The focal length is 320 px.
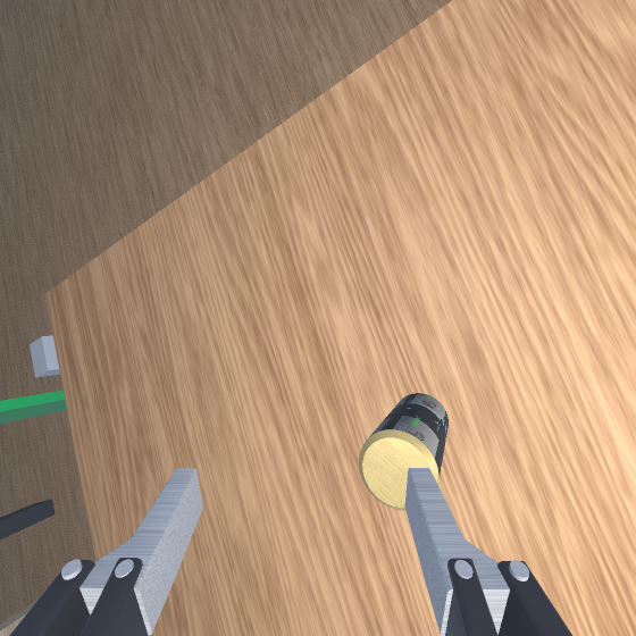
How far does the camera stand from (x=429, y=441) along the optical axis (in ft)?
0.721

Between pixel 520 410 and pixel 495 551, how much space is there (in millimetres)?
136

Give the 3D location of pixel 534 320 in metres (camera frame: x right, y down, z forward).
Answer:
(0.197, 0.003, 0.294)

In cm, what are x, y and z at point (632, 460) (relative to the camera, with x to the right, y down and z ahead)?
(25.7, 11.7, 26.4)

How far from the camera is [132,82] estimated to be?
1946 mm

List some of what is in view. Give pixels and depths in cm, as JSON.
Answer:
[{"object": "can", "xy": [403, 448], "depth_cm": 21.0}]

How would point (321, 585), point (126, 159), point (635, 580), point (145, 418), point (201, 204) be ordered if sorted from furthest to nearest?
1. point (126, 159)
2. point (145, 418)
3. point (201, 204)
4. point (321, 585)
5. point (635, 580)

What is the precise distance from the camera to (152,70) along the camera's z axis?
187.2 centimetres

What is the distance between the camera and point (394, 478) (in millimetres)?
212

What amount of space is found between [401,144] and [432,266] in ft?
0.449

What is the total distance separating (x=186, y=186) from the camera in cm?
174.4

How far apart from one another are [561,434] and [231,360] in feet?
1.212

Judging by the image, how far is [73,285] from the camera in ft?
1.944

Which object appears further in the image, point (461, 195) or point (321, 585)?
point (321, 585)

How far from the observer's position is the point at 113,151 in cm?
201.2

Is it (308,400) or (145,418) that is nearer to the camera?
(308,400)

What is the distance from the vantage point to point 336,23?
1.390 m

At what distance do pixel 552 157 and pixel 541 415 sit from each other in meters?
0.232
